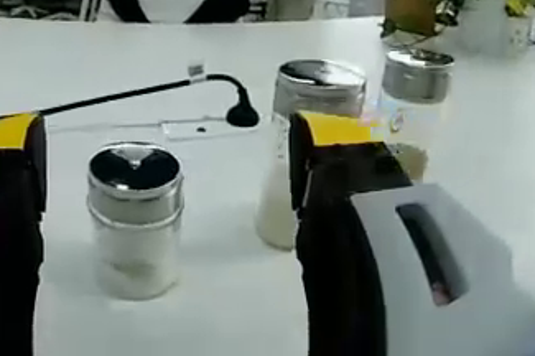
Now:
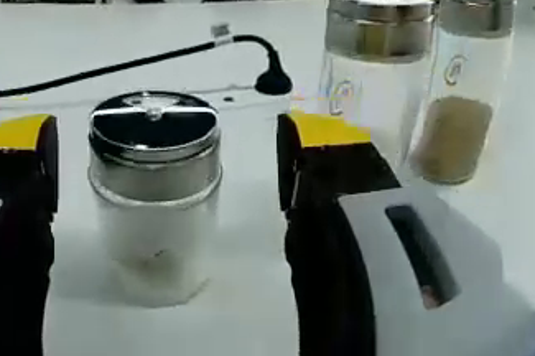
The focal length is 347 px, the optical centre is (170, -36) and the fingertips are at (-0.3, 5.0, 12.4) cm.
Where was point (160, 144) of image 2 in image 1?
[138, 188]
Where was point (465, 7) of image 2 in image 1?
[403, 77]
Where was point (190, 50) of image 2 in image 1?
[167, 86]
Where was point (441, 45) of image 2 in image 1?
[384, 102]
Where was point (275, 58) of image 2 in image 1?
[244, 95]
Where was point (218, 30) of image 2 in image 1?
[193, 69]
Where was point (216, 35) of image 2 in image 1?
[191, 74]
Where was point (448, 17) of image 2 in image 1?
[390, 80]
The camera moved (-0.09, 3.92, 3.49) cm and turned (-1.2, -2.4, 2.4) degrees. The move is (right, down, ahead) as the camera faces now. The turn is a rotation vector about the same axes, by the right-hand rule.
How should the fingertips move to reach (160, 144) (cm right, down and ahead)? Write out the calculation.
In image 1: (138, 188)
Lens distortion: too large to triangulate
Estimated depth ~ 9.0 cm
Right of the camera ~ -0.3 cm
Down from the camera ~ 5.2 cm
From the fingertips = (right, down, depth) - fingertips = (-0.3, 5.2, 9.0) - (-0.3, 5.0, 12.4) = (0.0, 0.2, -3.4) cm
If I closed now, would that point be between the fingertips? maybe
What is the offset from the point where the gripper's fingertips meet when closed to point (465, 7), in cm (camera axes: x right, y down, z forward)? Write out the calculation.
In image 1: (403, 77)
Lens distortion: too large to triangulate
Estimated depth ~ 13.8 cm
Right of the camera ~ 16.1 cm
Down from the camera ~ 2.3 cm
From the fingertips = (right, down, depth) - fingertips = (16.1, 2.3, 13.8) - (-0.3, 5.0, 12.4) = (16.4, -2.7, 1.4) cm
If I closed now, would that point be between the fingertips? no
